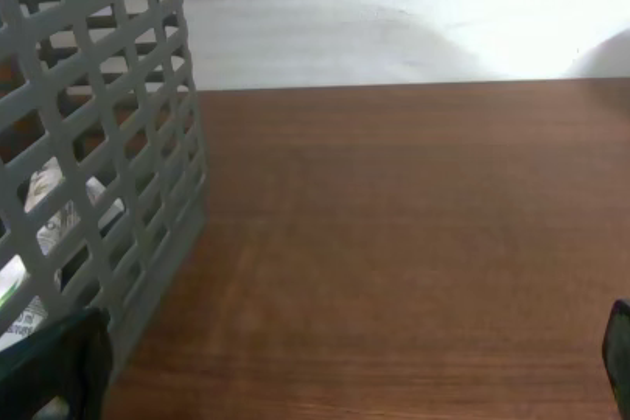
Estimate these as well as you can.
How far must the arm move sideways so the gripper is aligned with the grey basket near (x=25, y=58)?
Left: 130 millimetres

So how far away from us is the grey basket near (x=25, y=58) in this picture?
194 millimetres

In the tool frame, what's the up-or-down component of the offset to the grey basket near (x=25, y=58) from the tool axis?
Up: 20 millimetres

